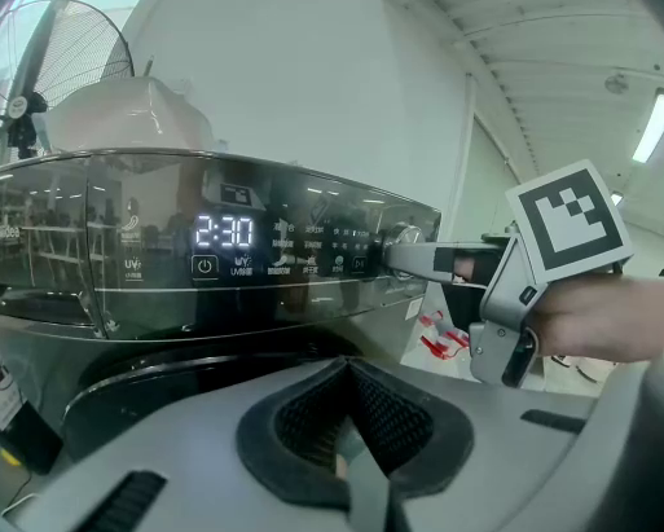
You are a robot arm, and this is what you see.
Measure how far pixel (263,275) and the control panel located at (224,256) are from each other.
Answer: 3.2 centimeters
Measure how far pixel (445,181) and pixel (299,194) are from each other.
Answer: 169.6 centimeters
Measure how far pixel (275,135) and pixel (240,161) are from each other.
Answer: 80.5 centimeters
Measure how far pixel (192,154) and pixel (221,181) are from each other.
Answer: 2.6 centimeters
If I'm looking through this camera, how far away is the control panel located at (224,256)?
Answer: 12.7 centimeters
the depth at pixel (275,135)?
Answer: 72.9 centimeters
